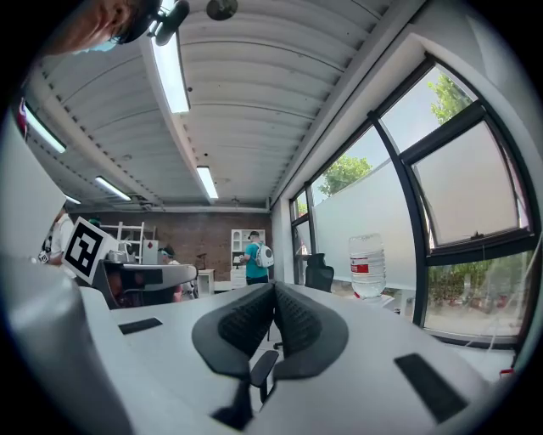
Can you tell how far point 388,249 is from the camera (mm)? 1081 millimetres.
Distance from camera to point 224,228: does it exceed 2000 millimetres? Yep
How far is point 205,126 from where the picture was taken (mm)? Roughly 1535 millimetres.
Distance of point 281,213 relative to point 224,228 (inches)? Close to 77.9 inches.
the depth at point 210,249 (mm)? 3833 millimetres or so.
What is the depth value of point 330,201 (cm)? Its depth is about 205.3 centimetres.
